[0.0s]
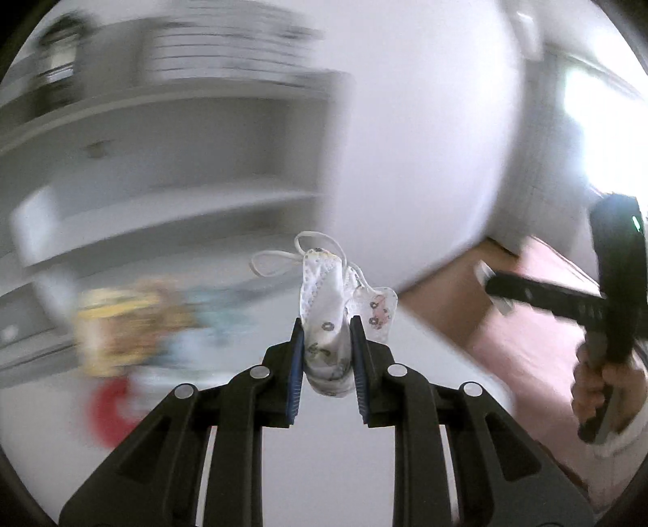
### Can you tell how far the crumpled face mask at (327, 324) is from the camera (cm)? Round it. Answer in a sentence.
It's roughly 11 cm from the lens.

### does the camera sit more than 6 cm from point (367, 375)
Yes.

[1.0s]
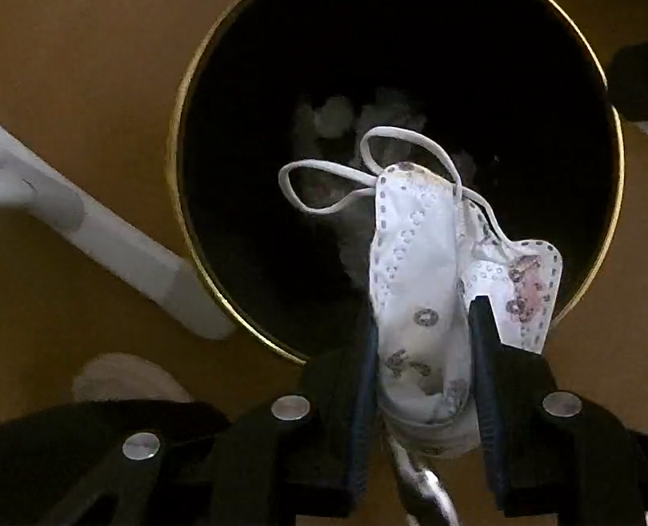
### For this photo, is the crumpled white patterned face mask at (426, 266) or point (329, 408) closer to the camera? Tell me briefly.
Should be point (329, 408).

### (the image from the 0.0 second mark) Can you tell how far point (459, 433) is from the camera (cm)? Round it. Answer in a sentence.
I'd say 5 cm.

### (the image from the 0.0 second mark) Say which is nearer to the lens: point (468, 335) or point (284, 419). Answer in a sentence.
That would be point (284, 419).

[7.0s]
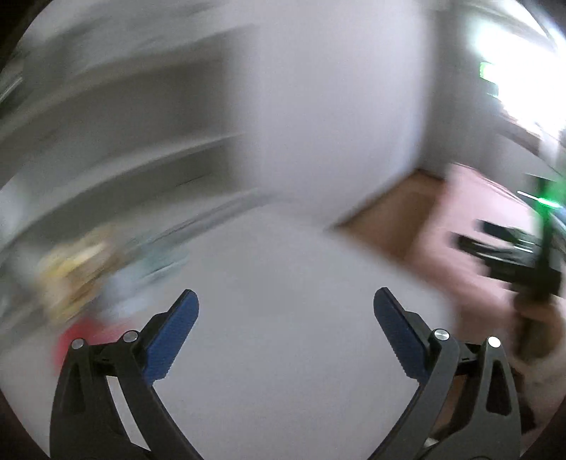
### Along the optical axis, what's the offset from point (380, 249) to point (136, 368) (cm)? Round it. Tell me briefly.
Looks like -126 cm.

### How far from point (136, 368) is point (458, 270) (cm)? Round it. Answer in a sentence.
I get 85 cm.

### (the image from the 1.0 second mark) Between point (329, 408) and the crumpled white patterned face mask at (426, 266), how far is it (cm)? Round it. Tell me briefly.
5 cm or so.

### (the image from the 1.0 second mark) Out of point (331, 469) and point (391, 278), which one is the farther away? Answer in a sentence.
Point (391, 278) is further away.

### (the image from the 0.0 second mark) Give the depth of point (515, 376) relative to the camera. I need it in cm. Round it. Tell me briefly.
56 cm.

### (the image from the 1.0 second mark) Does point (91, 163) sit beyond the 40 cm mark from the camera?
Yes.

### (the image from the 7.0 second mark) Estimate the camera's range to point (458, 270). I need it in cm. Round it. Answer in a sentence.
The depth is 56 cm.

